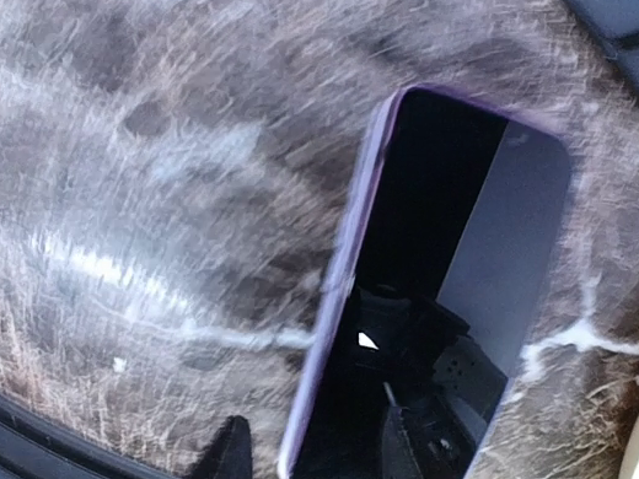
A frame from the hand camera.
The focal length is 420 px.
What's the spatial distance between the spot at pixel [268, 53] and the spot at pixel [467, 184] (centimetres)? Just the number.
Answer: 7.8
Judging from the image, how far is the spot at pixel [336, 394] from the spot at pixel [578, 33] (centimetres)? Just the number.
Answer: 17.0
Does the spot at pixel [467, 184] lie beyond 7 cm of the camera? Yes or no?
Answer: Yes.
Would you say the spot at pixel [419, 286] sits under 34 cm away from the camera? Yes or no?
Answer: Yes.
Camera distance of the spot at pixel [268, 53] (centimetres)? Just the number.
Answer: 12.8
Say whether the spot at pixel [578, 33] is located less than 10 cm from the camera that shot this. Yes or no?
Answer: No.
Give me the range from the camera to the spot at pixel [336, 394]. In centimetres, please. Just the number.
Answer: 14.3
